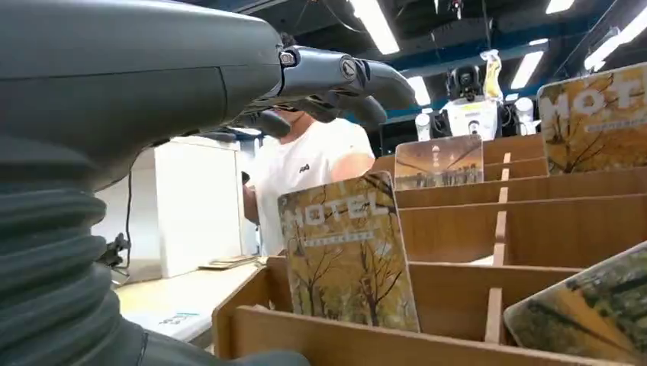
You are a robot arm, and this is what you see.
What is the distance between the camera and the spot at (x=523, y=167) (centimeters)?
Looks like 17.4 cm.
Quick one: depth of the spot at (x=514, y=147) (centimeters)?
Roughly 19.7 cm.
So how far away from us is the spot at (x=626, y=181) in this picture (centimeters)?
Maybe 13.1 cm.
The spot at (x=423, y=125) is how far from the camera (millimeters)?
Approximately 2054 mm.
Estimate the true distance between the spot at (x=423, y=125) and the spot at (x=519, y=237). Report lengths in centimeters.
My estimate is 203.5 cm.
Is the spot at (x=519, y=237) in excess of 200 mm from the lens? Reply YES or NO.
NO
